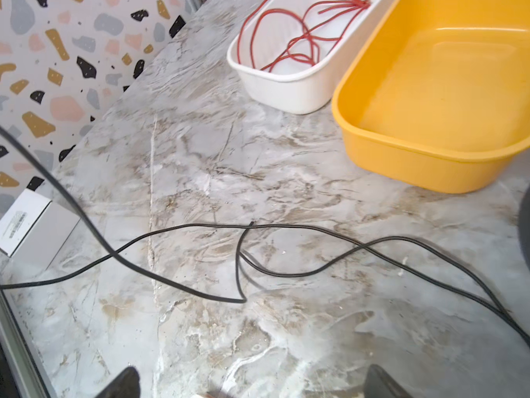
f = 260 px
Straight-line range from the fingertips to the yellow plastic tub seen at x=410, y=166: 223 mm.
